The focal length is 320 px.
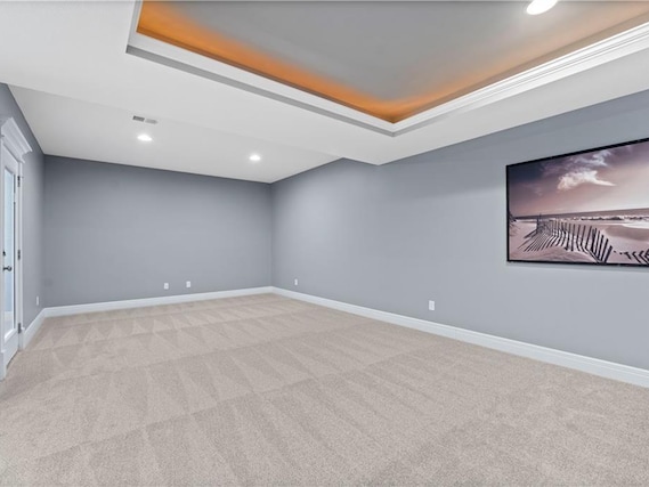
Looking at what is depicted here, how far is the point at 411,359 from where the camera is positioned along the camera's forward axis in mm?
3342

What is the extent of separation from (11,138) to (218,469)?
356cm

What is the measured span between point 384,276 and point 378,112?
2438mm

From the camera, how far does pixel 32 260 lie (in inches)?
172

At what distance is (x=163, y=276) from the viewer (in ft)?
21.1

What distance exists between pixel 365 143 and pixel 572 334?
9.99 feet

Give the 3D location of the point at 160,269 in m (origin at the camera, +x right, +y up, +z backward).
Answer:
(-3.30, -0.53, -6.41)

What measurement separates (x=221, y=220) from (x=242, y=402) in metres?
5.28

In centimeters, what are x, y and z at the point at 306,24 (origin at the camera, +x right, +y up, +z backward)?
(-13, 157, -228)

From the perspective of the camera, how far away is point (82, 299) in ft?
18.5

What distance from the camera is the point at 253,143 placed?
475 centimetres

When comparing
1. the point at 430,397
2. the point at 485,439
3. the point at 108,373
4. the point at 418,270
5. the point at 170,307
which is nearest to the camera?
the point at 485,439

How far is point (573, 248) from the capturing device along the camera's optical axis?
3.08m

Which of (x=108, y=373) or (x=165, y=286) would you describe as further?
(x=165, y=286)

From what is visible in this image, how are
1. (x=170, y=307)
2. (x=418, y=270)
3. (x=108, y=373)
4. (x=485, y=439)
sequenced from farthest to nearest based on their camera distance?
(x=170, y=307)
(x=418, y=270)
(x=108, y=373)
(x=485, y=439)

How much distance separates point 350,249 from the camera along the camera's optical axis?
566cm

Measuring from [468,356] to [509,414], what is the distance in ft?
3.92

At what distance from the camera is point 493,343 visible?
367cm

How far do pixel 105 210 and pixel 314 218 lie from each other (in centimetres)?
387

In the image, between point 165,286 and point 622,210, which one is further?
point 165,286

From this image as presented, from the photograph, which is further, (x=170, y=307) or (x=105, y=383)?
(x=170, y=307)

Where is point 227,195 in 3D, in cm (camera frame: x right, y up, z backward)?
(-220, 109, -722)

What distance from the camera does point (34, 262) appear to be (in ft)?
14.9
